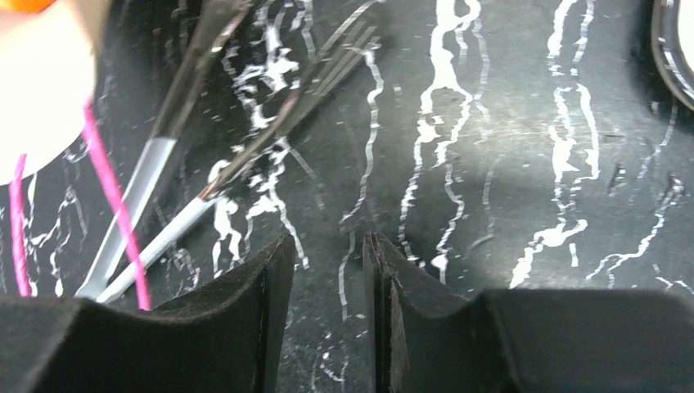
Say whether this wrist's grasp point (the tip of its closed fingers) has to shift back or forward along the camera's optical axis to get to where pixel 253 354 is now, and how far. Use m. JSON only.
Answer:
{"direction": "back", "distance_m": 0.046}

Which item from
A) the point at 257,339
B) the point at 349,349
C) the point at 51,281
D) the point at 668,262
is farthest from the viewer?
the point at 51,281

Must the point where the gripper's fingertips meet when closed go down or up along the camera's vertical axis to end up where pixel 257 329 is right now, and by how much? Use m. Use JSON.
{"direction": "down", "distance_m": 0.022}

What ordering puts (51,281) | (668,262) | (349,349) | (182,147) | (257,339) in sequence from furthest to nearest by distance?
(51,281) > (182,147) > (349,349) > (668,262) > (257,339)

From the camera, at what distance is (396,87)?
0.627 feet

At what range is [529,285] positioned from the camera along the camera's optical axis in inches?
6.99

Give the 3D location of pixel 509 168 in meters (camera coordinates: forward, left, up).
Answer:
(0.176, -0.081, 0.016)

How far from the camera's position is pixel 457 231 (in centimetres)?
18.7

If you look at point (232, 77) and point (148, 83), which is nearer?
point (232, 77)

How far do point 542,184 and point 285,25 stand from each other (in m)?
0.167

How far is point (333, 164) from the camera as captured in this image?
0.679 feet

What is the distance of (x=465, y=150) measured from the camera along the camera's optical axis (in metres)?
0.183

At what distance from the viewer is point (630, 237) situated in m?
0.162

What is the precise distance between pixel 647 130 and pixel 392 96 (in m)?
0.118

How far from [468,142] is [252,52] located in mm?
140

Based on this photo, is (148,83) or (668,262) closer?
(668,262)

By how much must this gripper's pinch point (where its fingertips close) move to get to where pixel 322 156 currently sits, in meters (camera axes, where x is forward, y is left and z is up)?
(0.059, 0.006, 0.043)

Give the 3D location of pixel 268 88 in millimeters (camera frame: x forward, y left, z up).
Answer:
(216, 48, 68)

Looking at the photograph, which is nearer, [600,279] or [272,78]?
[600,279]

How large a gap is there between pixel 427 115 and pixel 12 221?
362 mm

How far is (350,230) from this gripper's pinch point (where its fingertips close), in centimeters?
5.8

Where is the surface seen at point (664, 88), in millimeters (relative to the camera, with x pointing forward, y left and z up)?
(154, -139, 49)

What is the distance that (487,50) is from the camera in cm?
17.5

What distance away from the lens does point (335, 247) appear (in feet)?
0.691

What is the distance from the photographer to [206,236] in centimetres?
24.1

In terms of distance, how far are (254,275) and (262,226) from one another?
127mm

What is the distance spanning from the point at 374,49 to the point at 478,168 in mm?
85
